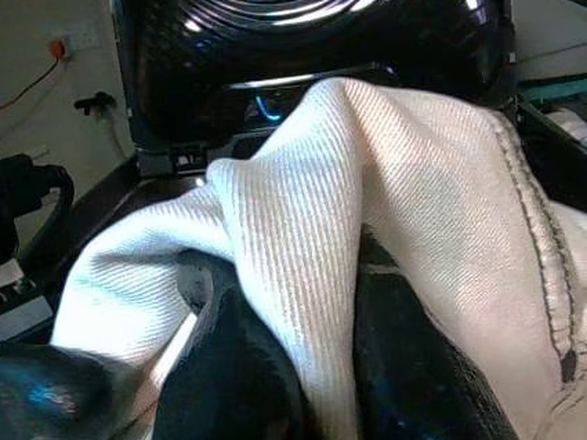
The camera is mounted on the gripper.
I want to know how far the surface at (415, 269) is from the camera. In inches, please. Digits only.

4.2

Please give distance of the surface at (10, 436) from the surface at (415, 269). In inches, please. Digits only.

3.2

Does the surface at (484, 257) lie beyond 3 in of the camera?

yes

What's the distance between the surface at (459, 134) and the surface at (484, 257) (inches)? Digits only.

1.0

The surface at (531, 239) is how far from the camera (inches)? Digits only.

4.4

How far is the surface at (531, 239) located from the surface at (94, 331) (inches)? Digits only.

3.5

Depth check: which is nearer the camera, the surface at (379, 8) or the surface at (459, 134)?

surface at (459, 134)

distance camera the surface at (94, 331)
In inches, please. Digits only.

4.4

